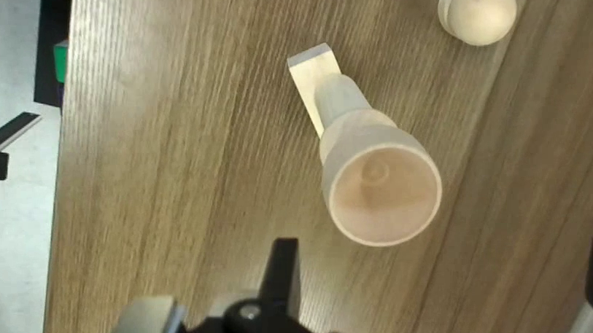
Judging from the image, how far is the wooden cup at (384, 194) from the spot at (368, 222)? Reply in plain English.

About 1.4 cm.

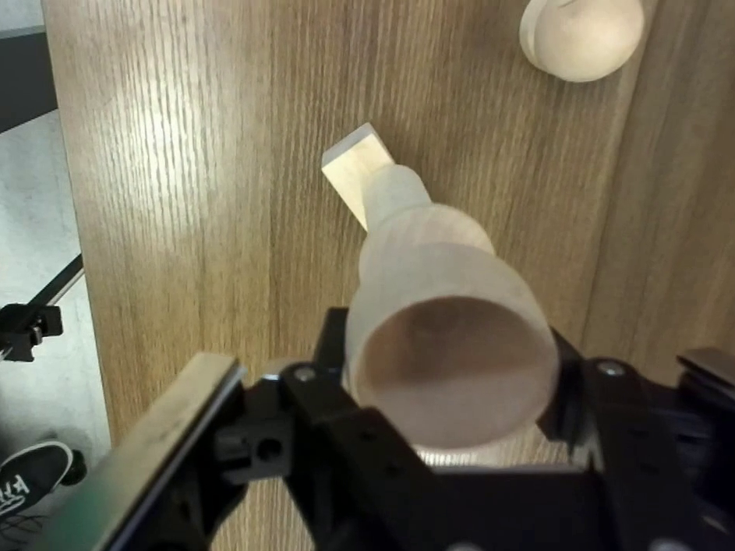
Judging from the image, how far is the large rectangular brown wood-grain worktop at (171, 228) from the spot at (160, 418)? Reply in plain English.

About 22.8 cm.

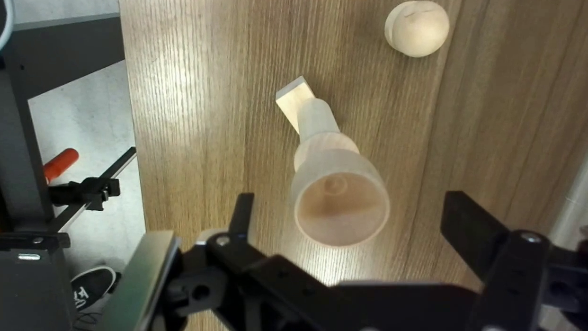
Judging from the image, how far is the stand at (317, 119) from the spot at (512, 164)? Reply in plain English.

About 24.1 cm.

